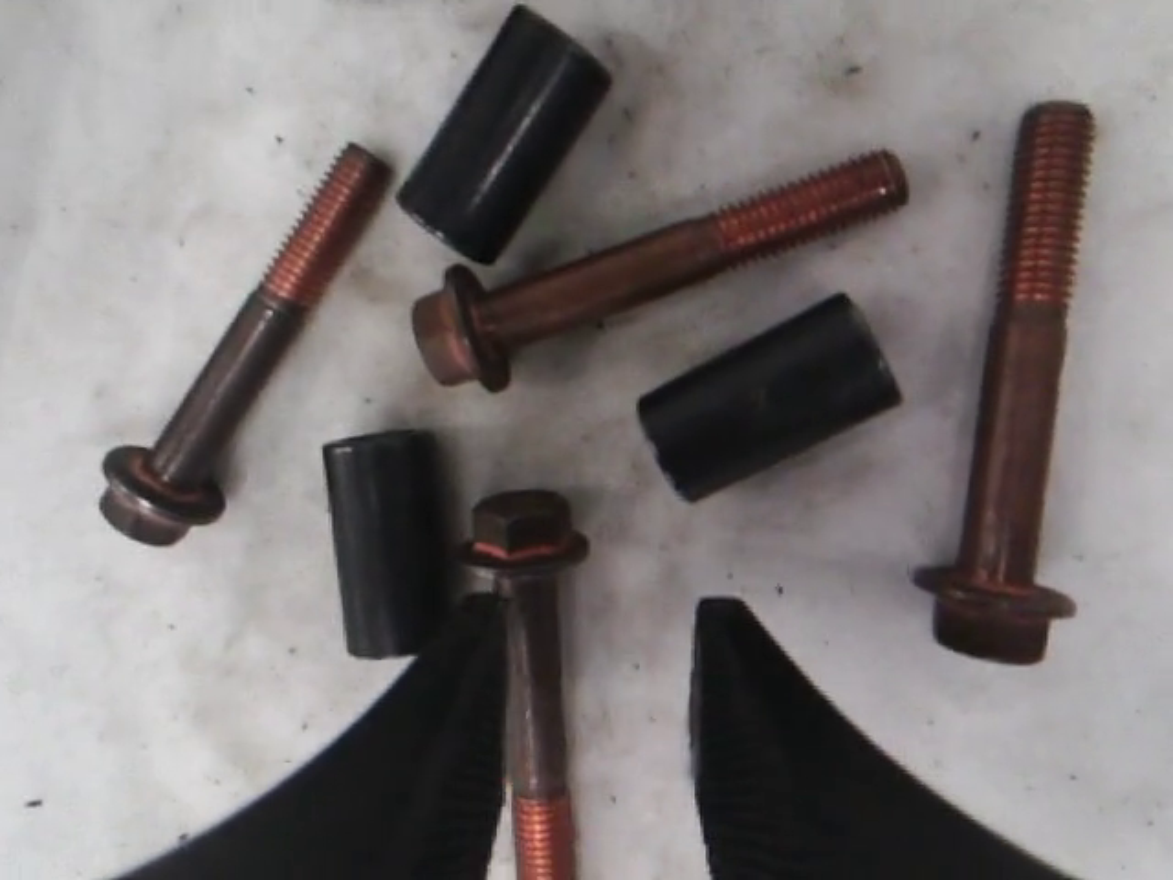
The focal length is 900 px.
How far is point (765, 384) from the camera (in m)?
0.126
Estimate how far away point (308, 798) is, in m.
0.071
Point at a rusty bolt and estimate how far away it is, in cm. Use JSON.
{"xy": [992, 615], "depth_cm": 12.2}
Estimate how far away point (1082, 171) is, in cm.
12.2
